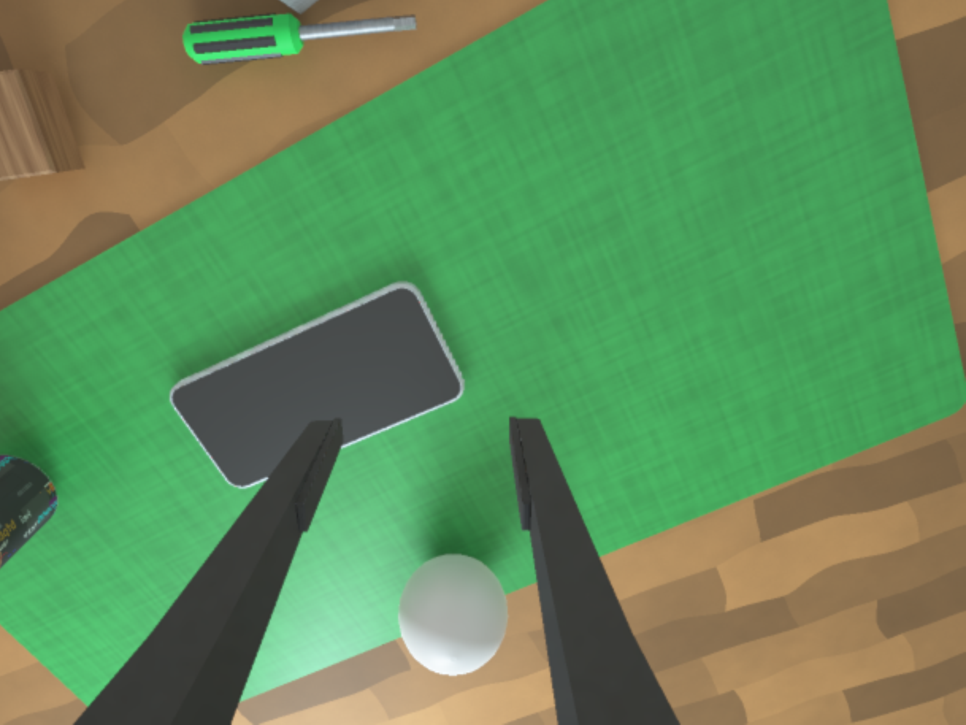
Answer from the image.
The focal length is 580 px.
<question>how far to strafe and how far to raise or lower to aim at the block located at 13,126
No need to be exact.</question>
<answer>left: 8 inches and up: 3 inches</answer>
<question>How far is the block located at 13,126 from where the picture was taken? No need to be exact.</question>
<answer>10 inches</answer>
<question>what move, relative to the hand itself, reaches the screwdriver located at 273,35
No need to be exact.</question>
<answer>left: 3 inches, up: 4 inches and forward: 7 inches</answer>
<question>The phone located at 321,376, left or right of the fingertips, and how much? No need to be exact.</question>
<answer>left: 3 inches</answer>
<question>Move the end effector until it points at the ball located at 452,614 — how far in each direction, sideways and vertical? No need to be exact.</question>
<answer>right: 0 inches and down: 7 inches</answer>
<question>How far off is the point at 305,143 from the hand's fingertips? No need to be exact.</question>
<answer>8 inches</answer>
<question>In which direction and by how much should the end effector translate sideways to align with the point at 107,253? No need to be exact.</question>
<answer>left: 7 inches</answer>
